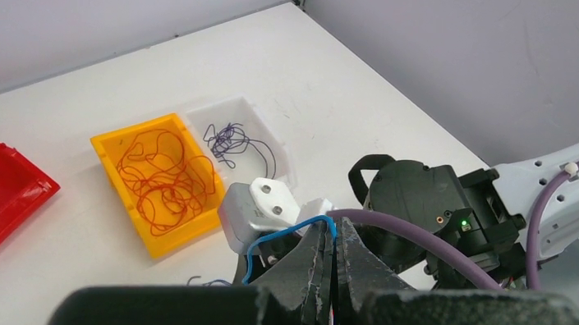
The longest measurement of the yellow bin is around 7.2 inches.
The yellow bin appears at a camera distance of 21.1 inches.
